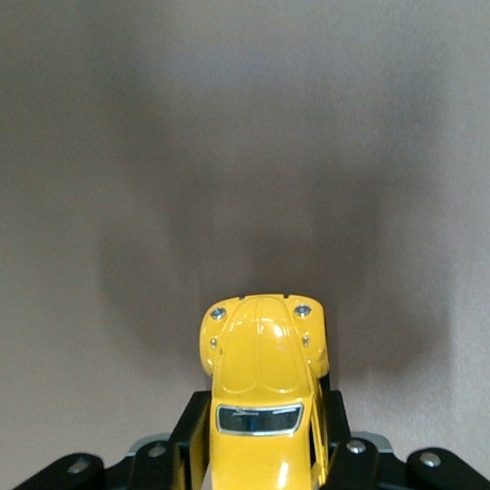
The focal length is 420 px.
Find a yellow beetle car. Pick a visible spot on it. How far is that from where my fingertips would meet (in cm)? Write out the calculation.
Where the fingertips would meet: pixel (267, 410), depth: about 16.4 cm
Yellow beetle car: pixel (263, 342), depth: about 14.0 cm
Forward = object depth - fingertip depth = 14.0 - 16.4 = -2.4 cm
Right of the fingertips: about 0.0 cm
Down from the fingertips: about -3.2 cm
Straight-line distance = sqrt(forward^2 + right^2 + down^2) = sqrt((-2.4)^2 + 0.0^2 + (-3.2)^2) = 4.0 cm
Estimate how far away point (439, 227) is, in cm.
15.2
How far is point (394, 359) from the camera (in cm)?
15.9
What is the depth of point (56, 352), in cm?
18.0
